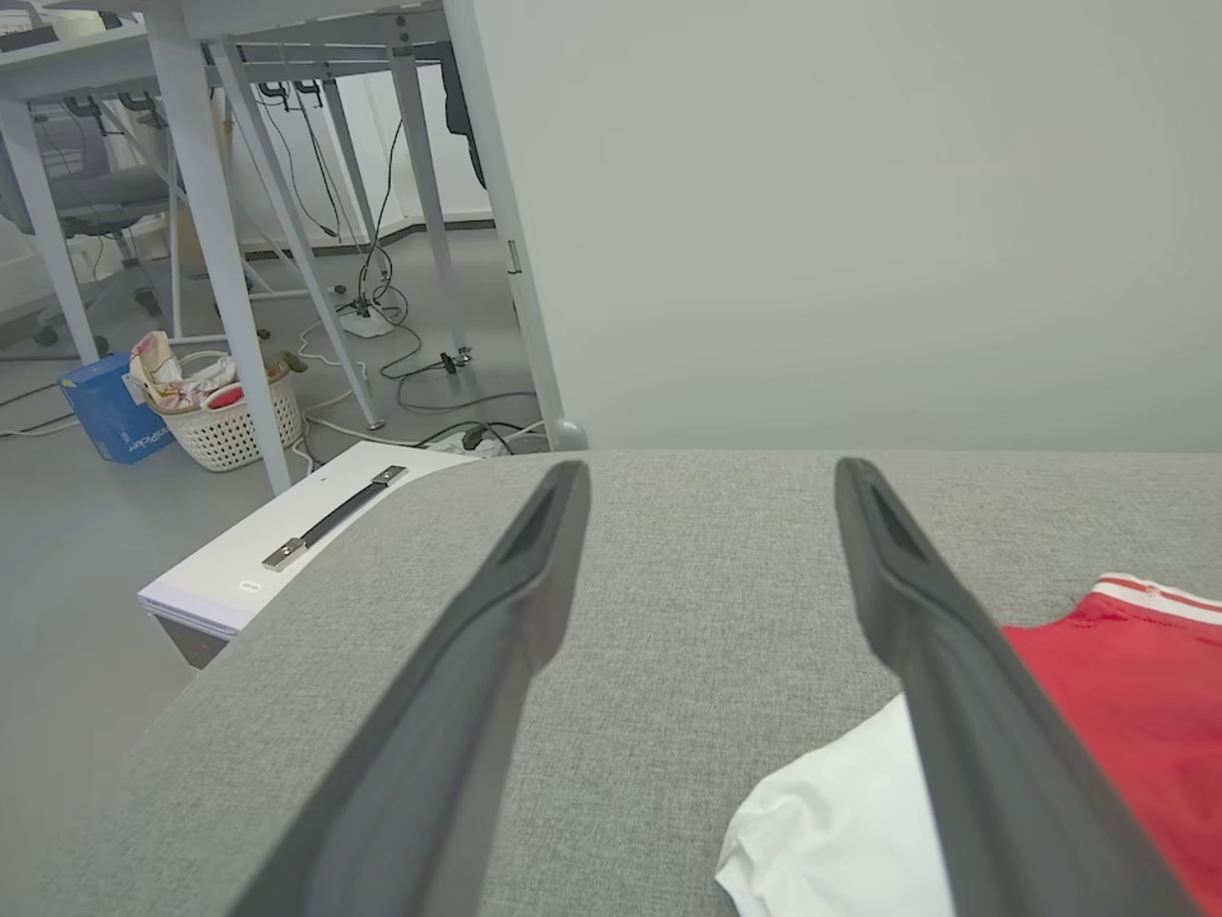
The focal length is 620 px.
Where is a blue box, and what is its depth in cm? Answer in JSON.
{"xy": [130, 434], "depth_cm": 128.7}
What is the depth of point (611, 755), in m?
0.237
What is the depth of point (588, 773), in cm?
23.2
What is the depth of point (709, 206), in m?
0.564
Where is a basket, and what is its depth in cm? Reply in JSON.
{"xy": [214, 434], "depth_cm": 120.0}
